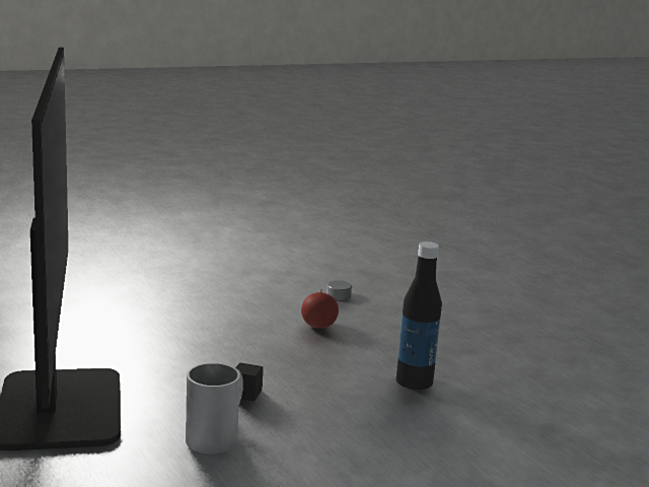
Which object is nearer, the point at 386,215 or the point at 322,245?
the point at 322,245

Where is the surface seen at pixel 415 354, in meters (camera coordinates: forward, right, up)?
(1.482, 0.141, -0.173)

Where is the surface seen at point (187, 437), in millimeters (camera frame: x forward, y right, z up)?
(1298, -187, -265)

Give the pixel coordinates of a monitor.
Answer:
(76, 390)

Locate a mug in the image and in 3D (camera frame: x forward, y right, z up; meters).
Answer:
(212,407), at (1.261, -0.148, -0.217)

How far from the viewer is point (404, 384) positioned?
1505mm

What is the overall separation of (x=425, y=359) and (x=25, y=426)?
599 millimetres

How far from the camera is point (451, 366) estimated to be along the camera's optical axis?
62.48 inches

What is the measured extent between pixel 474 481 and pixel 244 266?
0.845 metres

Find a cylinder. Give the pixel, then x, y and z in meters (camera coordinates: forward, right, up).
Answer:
(340, 289), at (1.823, 0.030, -0.088)

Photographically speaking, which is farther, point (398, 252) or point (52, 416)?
point (398, 252)

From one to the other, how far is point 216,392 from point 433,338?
388mm

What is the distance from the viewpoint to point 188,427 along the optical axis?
50.77 inches

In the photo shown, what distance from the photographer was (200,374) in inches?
51.70

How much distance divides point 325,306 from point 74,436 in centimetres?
53.4

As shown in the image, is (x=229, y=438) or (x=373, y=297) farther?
(x=373, y=297)

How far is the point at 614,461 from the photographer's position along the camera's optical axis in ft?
4.375

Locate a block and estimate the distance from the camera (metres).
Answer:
(250, 380), 1.420 metres

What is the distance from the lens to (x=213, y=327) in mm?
1676

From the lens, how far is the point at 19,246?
2005 millimetres

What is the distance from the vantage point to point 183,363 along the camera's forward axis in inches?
60.38
